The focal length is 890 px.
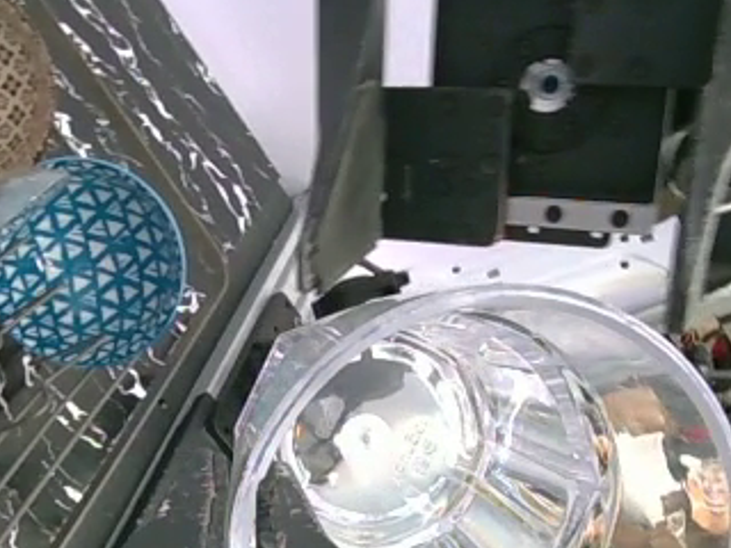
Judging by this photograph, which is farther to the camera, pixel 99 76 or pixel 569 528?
pixel 99 76

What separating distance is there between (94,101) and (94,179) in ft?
0.755

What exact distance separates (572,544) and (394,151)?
0.163 metres

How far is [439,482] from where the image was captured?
18.2cm

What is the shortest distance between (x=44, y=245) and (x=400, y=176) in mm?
293

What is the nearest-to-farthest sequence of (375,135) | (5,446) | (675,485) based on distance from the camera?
(675,485)
(375,135)
(5,446)

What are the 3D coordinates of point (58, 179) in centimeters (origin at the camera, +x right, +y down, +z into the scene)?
(-13.6, -4.2, 38.6)

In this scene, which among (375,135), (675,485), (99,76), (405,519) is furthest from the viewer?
(99,76)

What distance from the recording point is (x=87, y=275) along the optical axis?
20.62 inches

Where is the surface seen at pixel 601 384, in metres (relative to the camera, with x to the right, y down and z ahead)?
(0.042, 0.020, 0.165)

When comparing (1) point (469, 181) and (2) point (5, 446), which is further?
(2) point (5, 446)

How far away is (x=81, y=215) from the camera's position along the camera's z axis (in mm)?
515

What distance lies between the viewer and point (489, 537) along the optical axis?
0.175 m

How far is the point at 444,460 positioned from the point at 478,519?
1.4cm

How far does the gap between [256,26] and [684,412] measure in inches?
32.02

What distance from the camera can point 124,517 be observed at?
21.39 inches

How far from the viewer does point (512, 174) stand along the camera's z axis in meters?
0.300

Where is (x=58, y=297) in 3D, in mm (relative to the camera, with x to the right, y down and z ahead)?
(-182, 14, 511)

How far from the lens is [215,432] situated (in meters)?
0.651

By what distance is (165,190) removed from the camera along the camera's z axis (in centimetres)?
73.3

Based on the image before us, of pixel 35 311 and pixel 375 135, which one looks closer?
pixel 375 135

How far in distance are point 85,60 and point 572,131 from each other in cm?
51.3

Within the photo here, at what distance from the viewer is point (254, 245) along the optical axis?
82.8 centimetres
